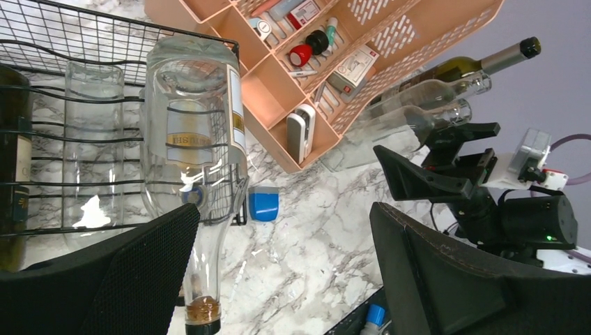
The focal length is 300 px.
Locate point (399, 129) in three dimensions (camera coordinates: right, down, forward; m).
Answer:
(0.160, -0.065, 0.474)

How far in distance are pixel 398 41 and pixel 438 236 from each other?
0.566m

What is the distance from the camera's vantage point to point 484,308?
0.062m

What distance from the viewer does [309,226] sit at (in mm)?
516

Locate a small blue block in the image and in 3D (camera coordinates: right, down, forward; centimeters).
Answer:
(264, 203), at (-5.1, 4.8, 45.2)

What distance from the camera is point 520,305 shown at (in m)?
0.053

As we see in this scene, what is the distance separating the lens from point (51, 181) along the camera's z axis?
13.43 inches

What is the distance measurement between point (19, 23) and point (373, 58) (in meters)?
0.536

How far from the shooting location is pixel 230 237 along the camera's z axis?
1.443ft

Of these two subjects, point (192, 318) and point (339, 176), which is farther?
point (339, 176)

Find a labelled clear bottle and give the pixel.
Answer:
(192, 132)

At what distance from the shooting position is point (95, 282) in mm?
73

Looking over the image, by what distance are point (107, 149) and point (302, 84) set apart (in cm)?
32.7

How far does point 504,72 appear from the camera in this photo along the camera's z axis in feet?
2.278

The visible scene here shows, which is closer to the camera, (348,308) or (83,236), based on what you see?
(83,236)

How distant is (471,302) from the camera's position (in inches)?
2.61

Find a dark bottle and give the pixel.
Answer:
[12, 160]

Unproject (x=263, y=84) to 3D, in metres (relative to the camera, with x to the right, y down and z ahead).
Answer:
(-0.056, -0.138, 0.479)

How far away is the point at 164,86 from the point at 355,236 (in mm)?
427

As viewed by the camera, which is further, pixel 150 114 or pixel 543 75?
pixel 543 75
